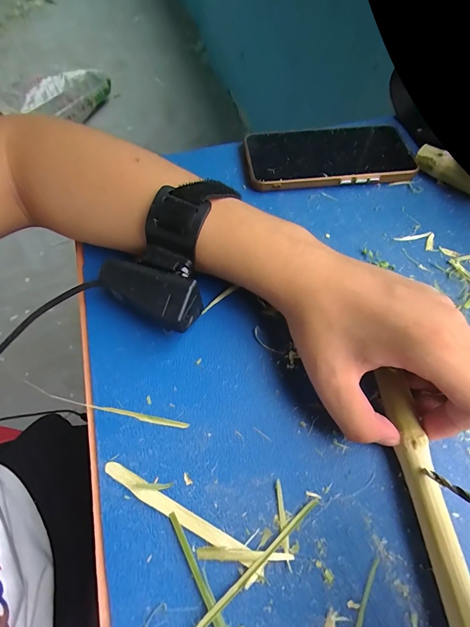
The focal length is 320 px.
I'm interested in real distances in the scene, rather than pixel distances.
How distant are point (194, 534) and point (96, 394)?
103mm

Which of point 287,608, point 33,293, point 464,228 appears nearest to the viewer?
point 287,608

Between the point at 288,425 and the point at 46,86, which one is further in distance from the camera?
the point at 46,86

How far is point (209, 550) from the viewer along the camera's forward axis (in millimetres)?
174

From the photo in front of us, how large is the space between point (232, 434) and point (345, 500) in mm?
75

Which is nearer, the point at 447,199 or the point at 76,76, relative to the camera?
the point at 447,199

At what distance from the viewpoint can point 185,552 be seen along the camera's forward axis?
173mm

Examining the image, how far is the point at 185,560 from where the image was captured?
0.564 feet

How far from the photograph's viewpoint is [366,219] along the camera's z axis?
0.955ft

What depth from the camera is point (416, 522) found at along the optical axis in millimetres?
182

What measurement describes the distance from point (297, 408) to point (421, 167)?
268 mm

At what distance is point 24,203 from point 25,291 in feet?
3.589

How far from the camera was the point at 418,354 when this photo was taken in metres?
0.161

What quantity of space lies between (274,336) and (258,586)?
0.143 metres

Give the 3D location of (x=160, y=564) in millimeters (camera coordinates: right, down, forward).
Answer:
(-40, 134, 171)

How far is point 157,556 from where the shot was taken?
17.3cm

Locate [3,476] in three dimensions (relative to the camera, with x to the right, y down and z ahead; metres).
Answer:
(-0.290, 0.205, 0.402)

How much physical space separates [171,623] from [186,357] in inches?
5.51

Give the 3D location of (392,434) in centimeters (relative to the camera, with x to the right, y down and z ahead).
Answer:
(9.1, 7.0, 18.6)

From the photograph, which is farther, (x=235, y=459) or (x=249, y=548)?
(x=235, y=459)

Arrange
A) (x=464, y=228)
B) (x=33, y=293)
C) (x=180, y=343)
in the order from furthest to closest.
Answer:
(x=33, y=293), (x=464, y=228), (x=180, y=343)

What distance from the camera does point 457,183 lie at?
1.004 feet

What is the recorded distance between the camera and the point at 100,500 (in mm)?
184
